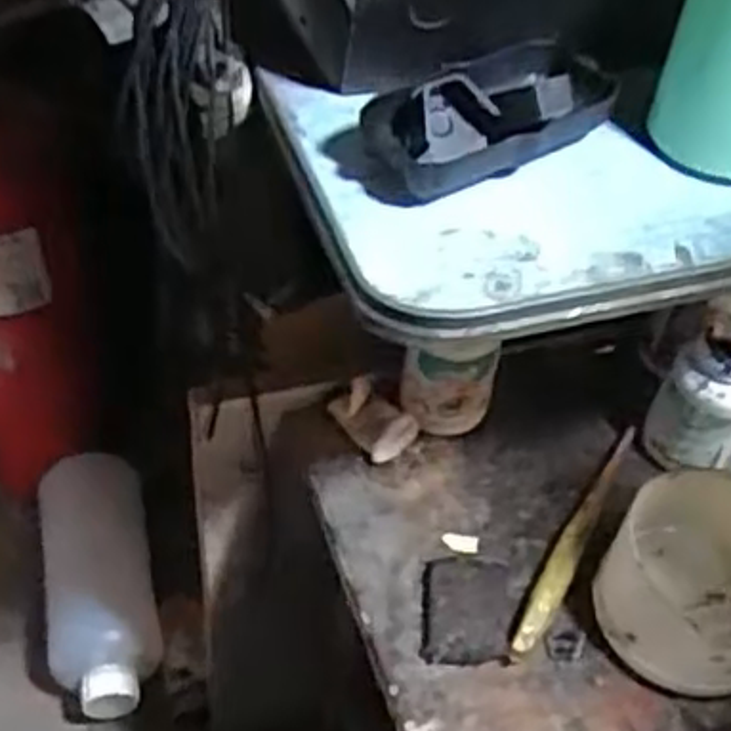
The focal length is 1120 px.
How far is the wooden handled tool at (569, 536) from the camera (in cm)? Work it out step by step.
Edges: (631, 425), (512, 662)
True span parallel to the image plane ~ 13.4 cm
Span in the image = sqrt((631 - 512)**2 + (662 - 425)**2) = 265 px
Depth = focal length * true span / span in the image = 1120 * 13.4 / 265 = 56.6 cm
